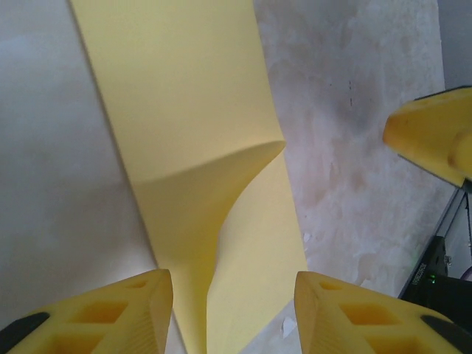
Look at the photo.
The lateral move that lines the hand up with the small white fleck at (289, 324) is 1.4 inches right.
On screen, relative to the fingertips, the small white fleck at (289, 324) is lower.
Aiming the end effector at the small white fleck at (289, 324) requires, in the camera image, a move down.
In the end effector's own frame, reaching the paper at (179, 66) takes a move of 1.0 inches left, 2.4 inches up and 2.7 inches forward.
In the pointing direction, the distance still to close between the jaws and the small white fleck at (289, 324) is 2.2 inches.
